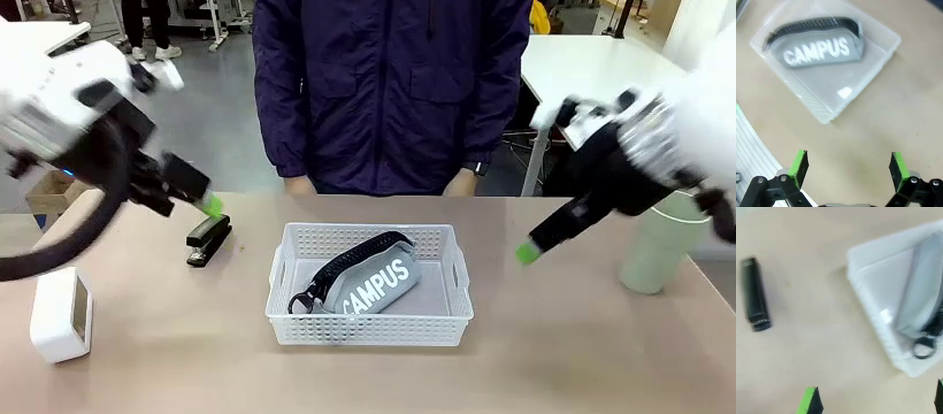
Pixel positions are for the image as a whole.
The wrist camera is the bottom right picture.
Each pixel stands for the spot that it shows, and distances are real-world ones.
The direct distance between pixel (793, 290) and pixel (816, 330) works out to 8 cm.
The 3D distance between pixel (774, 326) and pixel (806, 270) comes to 11 cm.
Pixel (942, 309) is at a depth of 32 cm.
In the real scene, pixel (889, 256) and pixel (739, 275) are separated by 28 cm, point to point.
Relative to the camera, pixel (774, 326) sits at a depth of 35 cm.
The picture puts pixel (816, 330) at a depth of 35 cm.
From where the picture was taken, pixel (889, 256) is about 39 cm away.
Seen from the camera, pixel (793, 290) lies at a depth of 36 cm.
